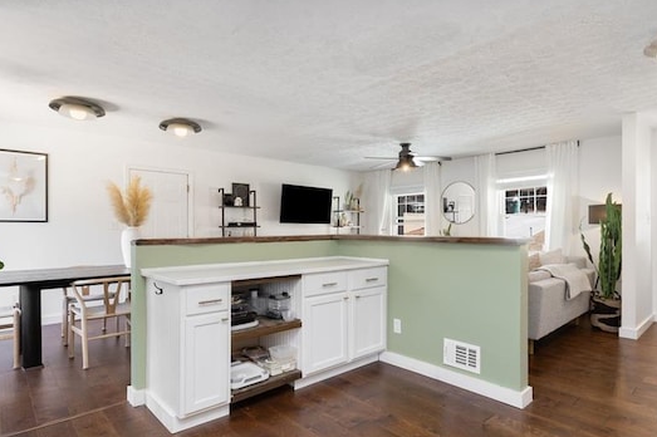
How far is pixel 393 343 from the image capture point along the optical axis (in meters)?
3.14

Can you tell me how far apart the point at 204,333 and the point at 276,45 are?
6.13 feet

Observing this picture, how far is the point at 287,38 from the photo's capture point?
7.88 ft

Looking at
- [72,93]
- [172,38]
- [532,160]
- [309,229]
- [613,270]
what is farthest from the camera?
[309,229]

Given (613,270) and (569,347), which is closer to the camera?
(569,347)

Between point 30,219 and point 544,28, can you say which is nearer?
point 544,28

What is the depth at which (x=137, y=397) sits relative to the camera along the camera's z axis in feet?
8.29

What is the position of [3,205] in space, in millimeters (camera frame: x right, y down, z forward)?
(-3780, -144, 4599)

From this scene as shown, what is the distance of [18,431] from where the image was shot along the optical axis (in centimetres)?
222

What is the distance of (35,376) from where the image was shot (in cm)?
307

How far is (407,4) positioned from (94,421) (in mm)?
3012

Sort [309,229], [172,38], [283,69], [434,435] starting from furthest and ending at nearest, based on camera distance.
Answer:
[309,229] → [283,69] → [172,38] → [434,435]

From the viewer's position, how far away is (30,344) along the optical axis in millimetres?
3236

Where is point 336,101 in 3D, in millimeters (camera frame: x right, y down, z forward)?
(82, -1109, 3593)

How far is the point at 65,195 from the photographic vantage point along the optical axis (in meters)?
4.96

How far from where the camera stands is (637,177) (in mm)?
3887

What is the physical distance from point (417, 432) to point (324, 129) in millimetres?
3556

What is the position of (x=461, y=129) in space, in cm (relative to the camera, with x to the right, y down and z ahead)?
(166, -109, 458)

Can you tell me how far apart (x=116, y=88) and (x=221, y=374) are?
8.46 ft

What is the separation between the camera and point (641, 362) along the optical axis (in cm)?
307

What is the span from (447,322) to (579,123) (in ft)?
10.2

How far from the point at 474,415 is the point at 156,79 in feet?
11.1

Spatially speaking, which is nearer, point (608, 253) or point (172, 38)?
point (172, 38)
